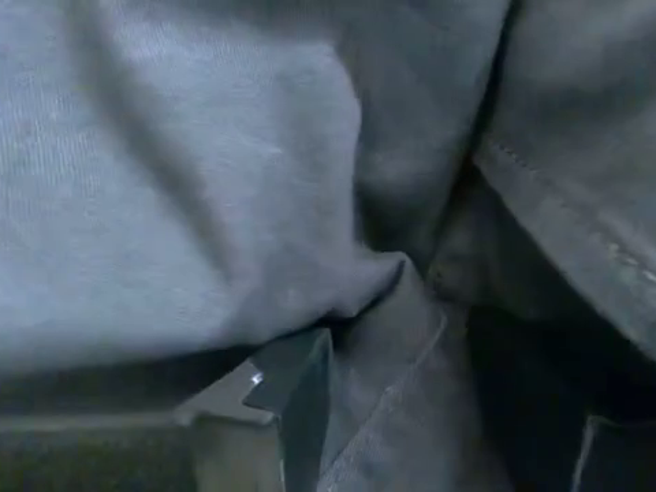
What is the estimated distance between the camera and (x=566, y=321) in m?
0.076

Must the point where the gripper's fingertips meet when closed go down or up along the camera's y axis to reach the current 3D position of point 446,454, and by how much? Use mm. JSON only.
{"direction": "down", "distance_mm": 25}

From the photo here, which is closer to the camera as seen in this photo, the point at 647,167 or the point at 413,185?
the point at 647,167

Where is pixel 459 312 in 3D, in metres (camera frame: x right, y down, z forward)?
(0.031, 0.016, 0.102)

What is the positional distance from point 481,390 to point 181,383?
2.45 inches

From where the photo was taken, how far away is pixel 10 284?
2.82 inches

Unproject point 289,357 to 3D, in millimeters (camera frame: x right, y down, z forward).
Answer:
(-6, 19, 75)

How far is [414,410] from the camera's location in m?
0.093

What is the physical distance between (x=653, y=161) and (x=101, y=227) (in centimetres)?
8.7

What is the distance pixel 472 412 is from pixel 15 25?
108 millimetres

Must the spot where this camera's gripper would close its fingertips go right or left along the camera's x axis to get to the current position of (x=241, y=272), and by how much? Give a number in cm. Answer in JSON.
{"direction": "left", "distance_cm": 3.6}

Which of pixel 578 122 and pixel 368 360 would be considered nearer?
pixel 578 122

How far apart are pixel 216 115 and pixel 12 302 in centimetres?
4.3

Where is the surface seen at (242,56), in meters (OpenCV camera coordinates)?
(-0.015, -0.034, 0.081)

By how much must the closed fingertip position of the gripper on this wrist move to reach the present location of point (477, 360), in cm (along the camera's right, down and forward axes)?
(1.3, 0.7, -1.2)

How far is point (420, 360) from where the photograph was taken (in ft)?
0.319

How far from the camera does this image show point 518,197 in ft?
0.262

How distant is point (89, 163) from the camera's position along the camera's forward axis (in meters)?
0.076

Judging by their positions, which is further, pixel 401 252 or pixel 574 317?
pixel 401 252

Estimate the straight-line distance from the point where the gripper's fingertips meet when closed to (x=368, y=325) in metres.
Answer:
0.013

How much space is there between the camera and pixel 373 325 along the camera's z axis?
0.100 metres

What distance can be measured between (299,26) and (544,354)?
7.4cm

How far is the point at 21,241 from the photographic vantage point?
72mm

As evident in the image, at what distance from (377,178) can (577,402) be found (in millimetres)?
57

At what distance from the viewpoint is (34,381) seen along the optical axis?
77mm
